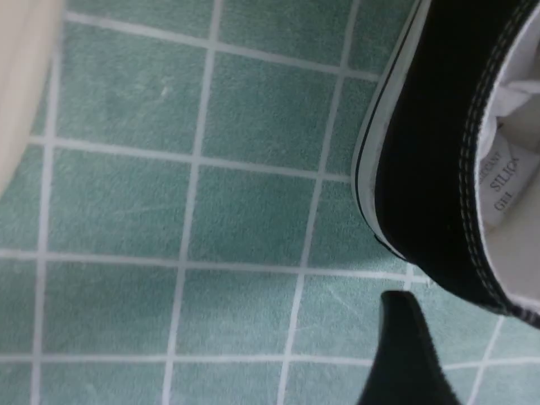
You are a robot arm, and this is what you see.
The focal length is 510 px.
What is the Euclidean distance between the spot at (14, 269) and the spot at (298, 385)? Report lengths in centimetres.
approx. 12.2 cm
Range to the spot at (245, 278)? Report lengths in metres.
approx. 0.203 m
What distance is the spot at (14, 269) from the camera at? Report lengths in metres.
approx. 0.185 m
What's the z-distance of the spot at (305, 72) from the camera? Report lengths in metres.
approx. 0.186 m
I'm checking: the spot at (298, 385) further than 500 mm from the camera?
no
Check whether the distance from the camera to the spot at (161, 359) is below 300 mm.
yes
